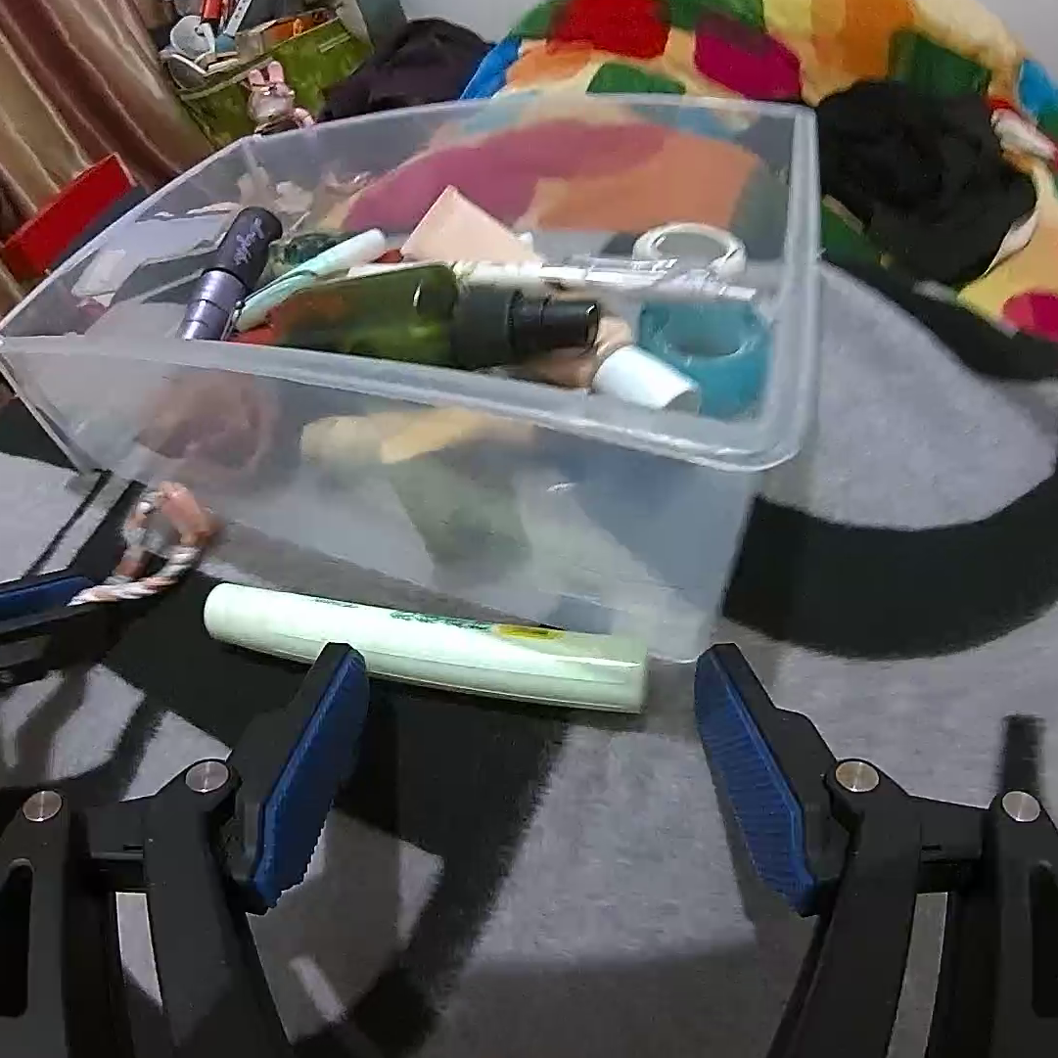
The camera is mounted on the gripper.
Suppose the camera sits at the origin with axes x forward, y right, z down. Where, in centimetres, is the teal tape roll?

(16.6, 5.1, -4.6)

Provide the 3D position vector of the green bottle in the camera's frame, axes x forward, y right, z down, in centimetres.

(15.6, -3.9, -5.1)

